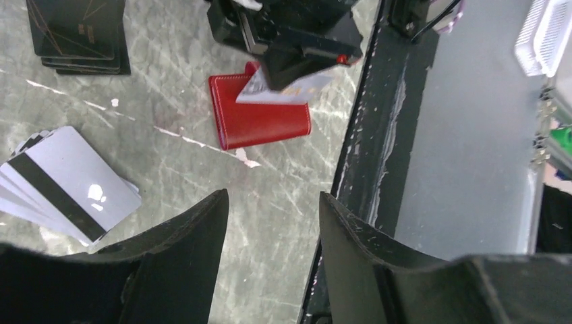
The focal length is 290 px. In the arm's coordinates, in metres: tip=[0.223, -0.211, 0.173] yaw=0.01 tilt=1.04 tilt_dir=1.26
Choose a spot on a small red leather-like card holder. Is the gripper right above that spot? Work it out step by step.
Small red leather-like card holder: pixel (253, 124)
Spot straight below the gripper: (203, 190)
Gap right in the image ~ 0.046 m
Gap up in the image ~ 0.069 m
Image right, in the arm's axes = (cos(yaw), sin(yaw)) = (cos(0.01), sin(0.01)) = (1.000, 0.010)
Image up, in the arm's axes = (-sin(yaw), cos(yaw)) = (-0.010, 1.000)
Move = gap right * image right + gap up * image up = 0.046 * (1.000, 0.010) + 0.069 * (-0.010, 1.000) = (0.045, 0.069) m
Target = tip + move = (0.223, -0.211) + (0.045, 0.069) = (0.268, -0.142) m
Distance to move = sqrt(0.045**2 + 0.069**2) = 0.082 m
Lined up (within 0.02 m)? 0.082 >= 0.02, so no
